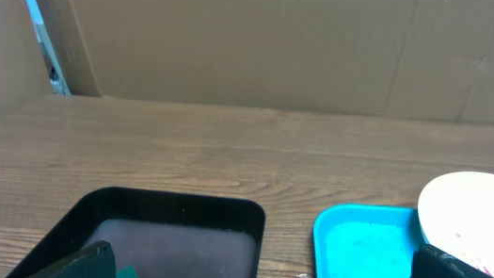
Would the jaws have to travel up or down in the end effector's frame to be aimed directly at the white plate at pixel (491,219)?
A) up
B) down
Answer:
B
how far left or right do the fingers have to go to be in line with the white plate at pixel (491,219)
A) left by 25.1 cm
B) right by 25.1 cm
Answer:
B
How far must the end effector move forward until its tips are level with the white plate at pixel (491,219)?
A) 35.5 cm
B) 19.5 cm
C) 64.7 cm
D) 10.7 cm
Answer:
B
